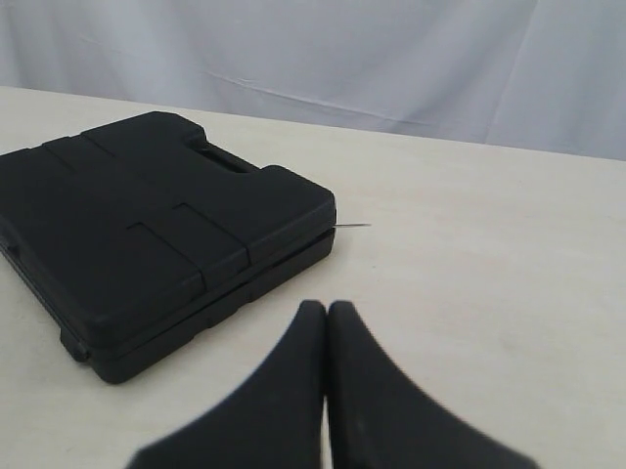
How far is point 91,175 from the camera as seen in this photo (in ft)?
1.37

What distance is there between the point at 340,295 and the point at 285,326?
56 mm

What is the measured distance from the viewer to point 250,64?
1.07 metres

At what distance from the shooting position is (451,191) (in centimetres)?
54.2

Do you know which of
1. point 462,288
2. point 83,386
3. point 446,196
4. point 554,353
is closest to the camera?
point 83,386

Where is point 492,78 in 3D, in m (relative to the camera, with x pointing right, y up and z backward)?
(0.363, 0.276, -0.978)

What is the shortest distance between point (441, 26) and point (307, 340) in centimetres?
98.4

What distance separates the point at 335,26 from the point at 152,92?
1.446 feet

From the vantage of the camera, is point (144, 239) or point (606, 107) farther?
point (606, 107)

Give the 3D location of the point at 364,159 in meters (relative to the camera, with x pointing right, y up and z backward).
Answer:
(0.065, 0.069, -0.600)

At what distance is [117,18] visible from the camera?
3.364 feet

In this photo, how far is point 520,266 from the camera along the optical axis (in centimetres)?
43.4

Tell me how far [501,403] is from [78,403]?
0.27 metres

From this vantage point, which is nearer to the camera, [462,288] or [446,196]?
[462,288]

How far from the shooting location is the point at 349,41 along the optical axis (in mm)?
1014

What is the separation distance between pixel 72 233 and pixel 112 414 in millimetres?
132

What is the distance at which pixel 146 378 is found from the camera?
0.32 meters

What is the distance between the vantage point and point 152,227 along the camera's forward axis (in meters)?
0.36

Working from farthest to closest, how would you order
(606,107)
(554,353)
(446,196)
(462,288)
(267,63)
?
(267,63) > (606,107) > (446,196) > (462,288) > (554,353)

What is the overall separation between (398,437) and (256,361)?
0.933ft

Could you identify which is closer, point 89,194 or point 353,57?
point 89,194

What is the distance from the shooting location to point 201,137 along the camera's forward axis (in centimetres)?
50.3

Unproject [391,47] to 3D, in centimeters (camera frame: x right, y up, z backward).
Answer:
(16.4, 34.8, -100.3)
